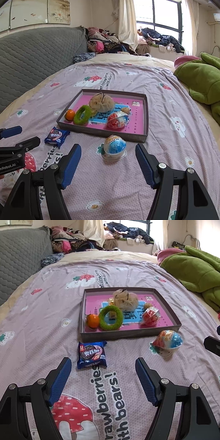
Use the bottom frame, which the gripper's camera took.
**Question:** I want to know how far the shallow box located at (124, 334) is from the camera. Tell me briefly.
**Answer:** About 10.9in from the camera.

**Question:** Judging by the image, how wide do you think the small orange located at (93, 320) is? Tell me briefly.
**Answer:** It's about 1.3in across.

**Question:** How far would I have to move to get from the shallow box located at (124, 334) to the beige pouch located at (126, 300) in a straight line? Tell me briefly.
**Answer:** Estimated: 4.1in.

